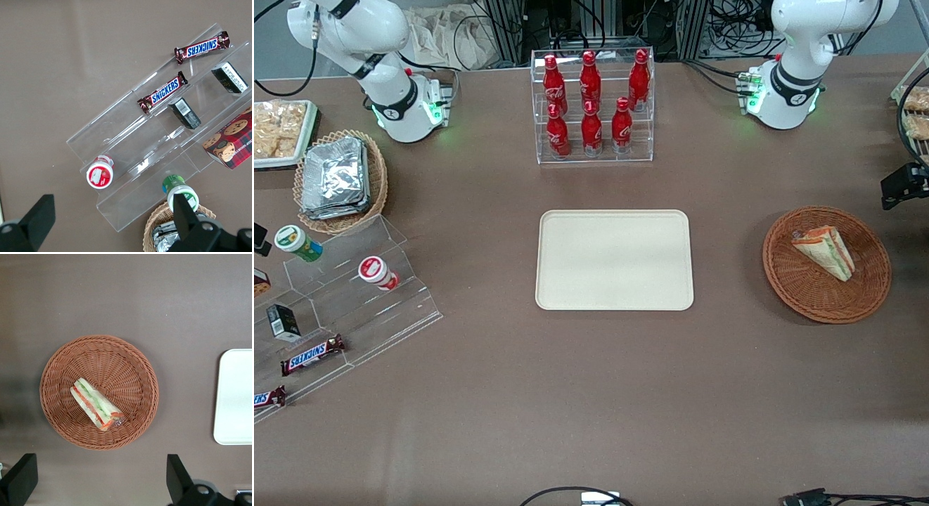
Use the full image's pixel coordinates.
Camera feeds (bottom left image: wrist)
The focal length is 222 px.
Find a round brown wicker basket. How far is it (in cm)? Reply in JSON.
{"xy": [130, 360], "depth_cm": 55.4}
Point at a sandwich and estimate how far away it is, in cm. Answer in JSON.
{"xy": [96, 405], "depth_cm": 50.3}
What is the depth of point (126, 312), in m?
0.55
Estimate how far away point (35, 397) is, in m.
0.60
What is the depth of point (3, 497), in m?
0.10
